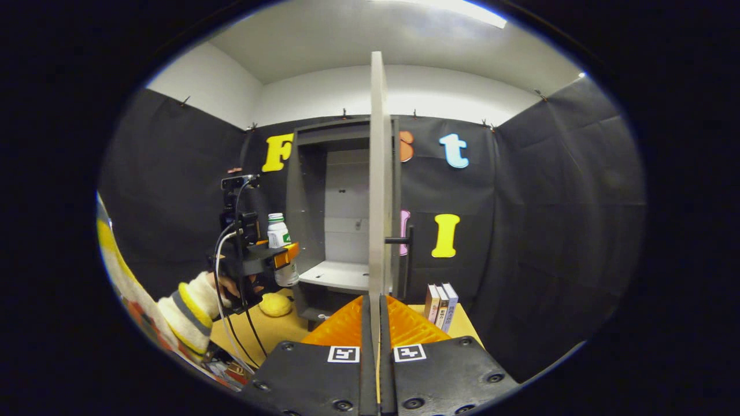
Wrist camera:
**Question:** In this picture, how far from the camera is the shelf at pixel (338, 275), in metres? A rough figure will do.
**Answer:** 0.61 m

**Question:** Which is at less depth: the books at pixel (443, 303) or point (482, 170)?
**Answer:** the books at pixel (443, 303)

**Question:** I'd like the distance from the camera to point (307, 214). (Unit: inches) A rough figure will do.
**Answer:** 27 in

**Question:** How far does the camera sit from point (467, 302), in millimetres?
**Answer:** 968 mm

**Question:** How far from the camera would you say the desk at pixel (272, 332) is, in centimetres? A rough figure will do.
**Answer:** 52 cm

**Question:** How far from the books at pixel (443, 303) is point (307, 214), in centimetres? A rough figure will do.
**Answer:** 63 cm

